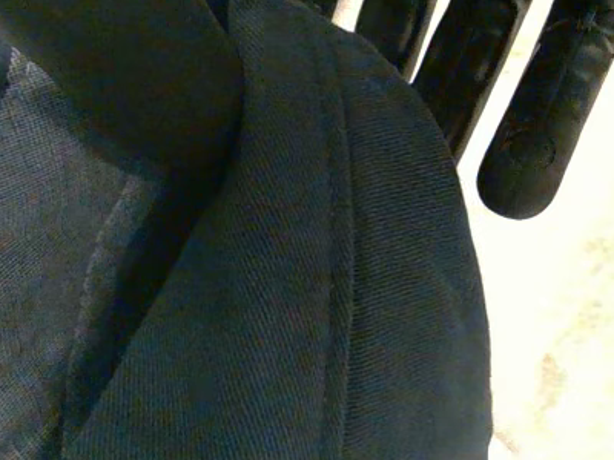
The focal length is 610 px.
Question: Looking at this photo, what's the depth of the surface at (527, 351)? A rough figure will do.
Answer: About 72 centimetres.

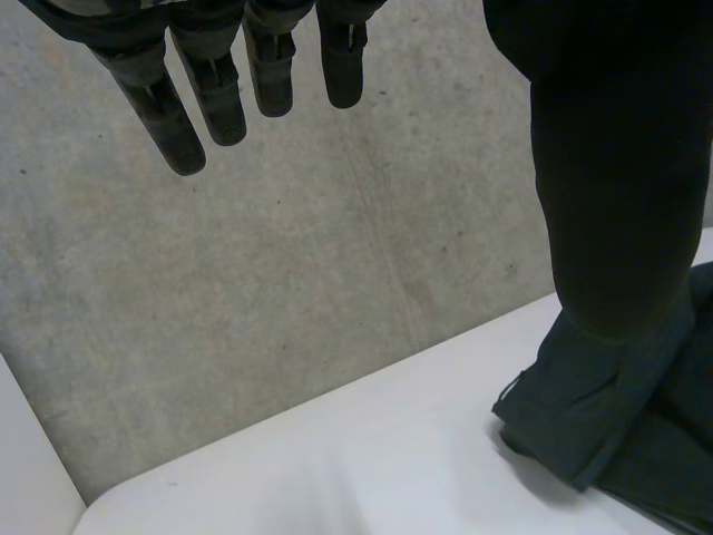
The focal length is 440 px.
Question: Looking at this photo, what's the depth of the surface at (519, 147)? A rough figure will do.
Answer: About 76 centimetres.

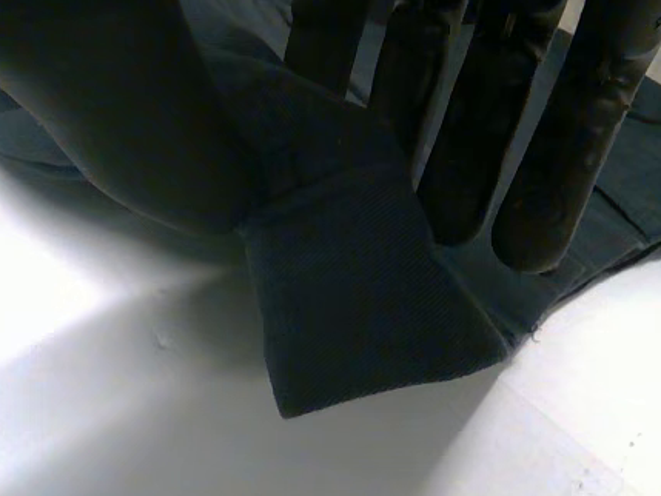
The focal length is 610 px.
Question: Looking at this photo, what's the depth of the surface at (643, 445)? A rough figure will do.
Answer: About 18 centimetres.

